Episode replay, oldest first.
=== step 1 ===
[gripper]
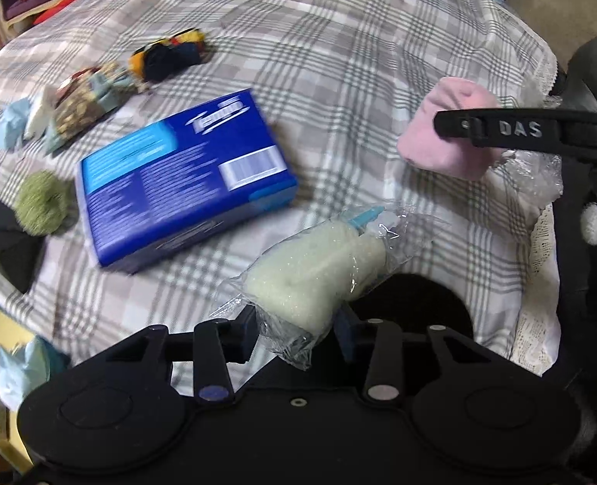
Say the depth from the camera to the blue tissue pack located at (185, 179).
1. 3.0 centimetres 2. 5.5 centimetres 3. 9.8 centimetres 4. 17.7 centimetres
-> 4. 17.7 centimetres
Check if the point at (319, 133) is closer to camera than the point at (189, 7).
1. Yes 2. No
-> 1. Yes
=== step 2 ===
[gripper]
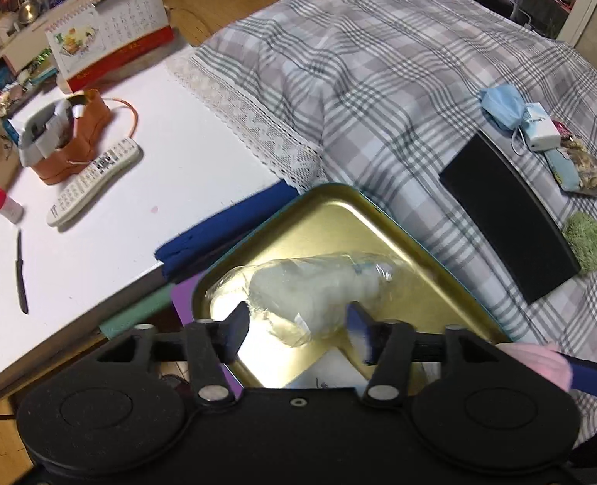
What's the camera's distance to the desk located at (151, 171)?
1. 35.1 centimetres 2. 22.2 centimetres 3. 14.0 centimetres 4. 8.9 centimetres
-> 1. 35.1 centimetres
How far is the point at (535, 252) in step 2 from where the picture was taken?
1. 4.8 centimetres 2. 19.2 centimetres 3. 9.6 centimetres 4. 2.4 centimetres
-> 2. 19.2 centimetres
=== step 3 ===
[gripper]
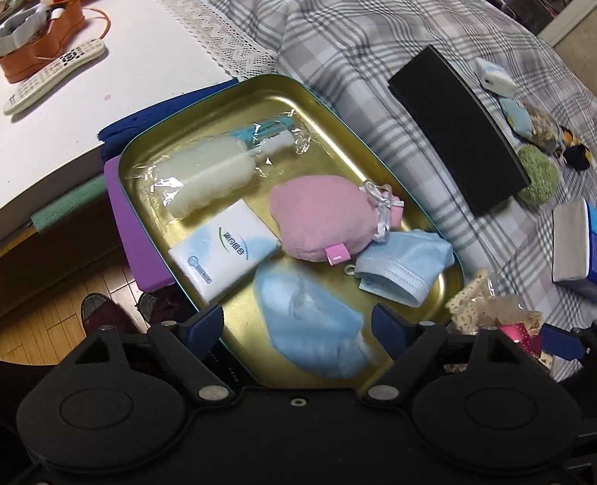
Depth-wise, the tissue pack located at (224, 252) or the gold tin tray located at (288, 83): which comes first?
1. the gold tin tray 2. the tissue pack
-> 2. the tissue pack
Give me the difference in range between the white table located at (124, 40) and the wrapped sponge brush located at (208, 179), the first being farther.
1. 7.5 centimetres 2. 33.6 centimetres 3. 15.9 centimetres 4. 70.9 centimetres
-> 1. 7.5 centimetres
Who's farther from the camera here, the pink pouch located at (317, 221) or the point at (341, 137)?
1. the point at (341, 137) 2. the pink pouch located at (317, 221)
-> 1. the point at (341, 137)
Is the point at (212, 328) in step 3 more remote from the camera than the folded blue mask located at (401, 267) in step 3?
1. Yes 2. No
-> 2. No
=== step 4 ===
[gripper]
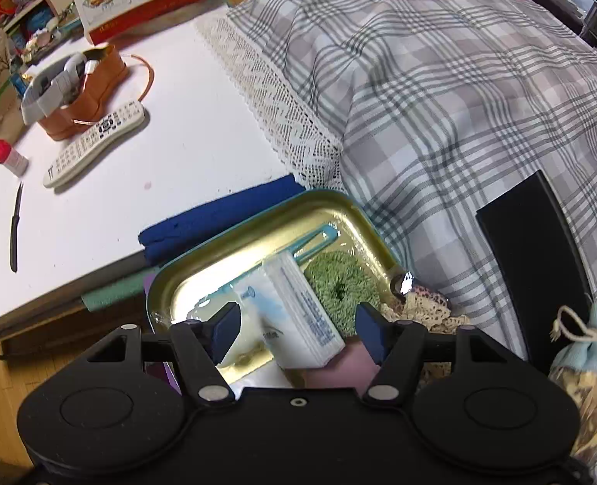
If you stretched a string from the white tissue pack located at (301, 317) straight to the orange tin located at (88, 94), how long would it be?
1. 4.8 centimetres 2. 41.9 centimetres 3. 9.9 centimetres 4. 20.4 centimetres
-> 2. 41.9 centimetres
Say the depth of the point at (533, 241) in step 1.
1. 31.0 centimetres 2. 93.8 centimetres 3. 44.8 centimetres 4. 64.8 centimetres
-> 1. 31.0 centimetres
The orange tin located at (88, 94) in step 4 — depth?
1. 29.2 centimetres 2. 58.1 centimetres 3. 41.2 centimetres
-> 1. 29.2 centimetres
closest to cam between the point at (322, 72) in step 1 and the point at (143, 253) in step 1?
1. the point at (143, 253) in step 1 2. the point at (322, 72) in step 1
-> 1. the point at (143, 253) in step 1
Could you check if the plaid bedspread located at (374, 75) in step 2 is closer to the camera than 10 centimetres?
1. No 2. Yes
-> 1. No
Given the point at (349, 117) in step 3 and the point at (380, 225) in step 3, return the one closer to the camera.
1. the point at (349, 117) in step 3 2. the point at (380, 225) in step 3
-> 2. the point at (380, 225) in step 3
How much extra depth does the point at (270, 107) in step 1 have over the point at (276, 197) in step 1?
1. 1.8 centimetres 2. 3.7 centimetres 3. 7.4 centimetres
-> 3. 7.4 centimetres
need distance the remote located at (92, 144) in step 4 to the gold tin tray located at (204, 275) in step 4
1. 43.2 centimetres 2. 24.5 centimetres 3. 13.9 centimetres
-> 2. 24.5 centimetres
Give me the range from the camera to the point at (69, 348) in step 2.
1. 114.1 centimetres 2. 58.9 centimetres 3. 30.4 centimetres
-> 3. 30.4 centimetres
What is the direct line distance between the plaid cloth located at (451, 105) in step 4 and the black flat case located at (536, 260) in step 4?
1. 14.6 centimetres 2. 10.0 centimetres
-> 1. 14.6 centimetres
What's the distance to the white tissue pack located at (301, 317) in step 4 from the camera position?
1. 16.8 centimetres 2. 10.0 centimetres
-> 1. 16.8 centimetres
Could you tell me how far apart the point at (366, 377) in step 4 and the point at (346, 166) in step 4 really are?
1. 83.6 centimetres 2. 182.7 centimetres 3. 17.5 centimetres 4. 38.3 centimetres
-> 3. 17.5 centimetres
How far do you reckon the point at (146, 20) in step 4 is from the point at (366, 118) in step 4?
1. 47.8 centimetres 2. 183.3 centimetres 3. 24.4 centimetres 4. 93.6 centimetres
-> 1. 47.8 centimetres
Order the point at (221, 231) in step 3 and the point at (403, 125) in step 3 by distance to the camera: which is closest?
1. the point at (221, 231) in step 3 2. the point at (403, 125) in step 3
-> 1. the point at (221, 231) in step 3
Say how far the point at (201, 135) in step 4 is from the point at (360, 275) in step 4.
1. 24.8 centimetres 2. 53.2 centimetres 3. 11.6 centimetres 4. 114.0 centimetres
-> 1. 24.8 centimetres
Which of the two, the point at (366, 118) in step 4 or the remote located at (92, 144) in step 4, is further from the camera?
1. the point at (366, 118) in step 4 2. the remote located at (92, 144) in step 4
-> 2. the remote located at (92, 144) in step 4
